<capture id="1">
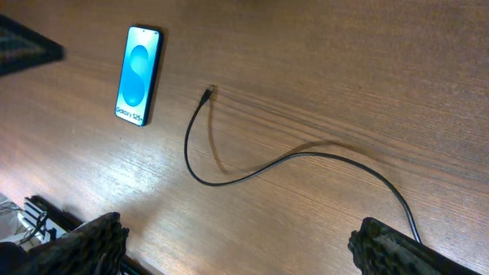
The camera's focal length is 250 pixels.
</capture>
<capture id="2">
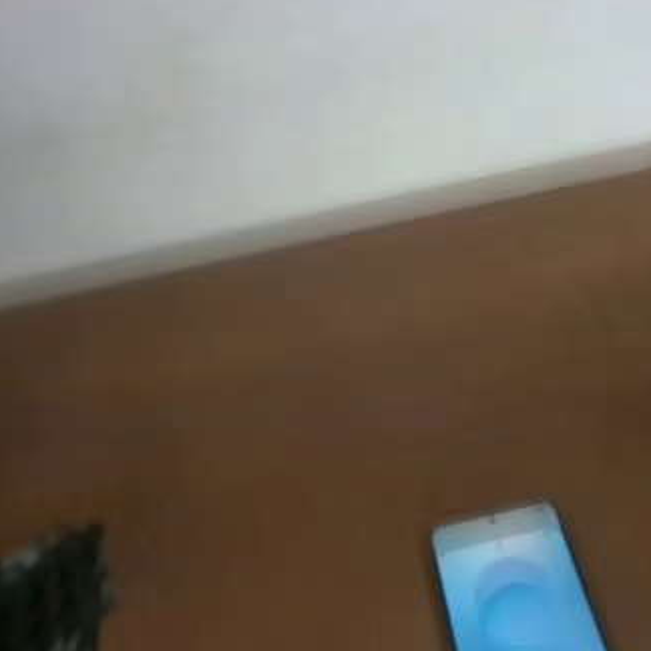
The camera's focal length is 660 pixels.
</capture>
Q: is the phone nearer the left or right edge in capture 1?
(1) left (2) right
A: (1)
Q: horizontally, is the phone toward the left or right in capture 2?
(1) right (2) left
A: (1)
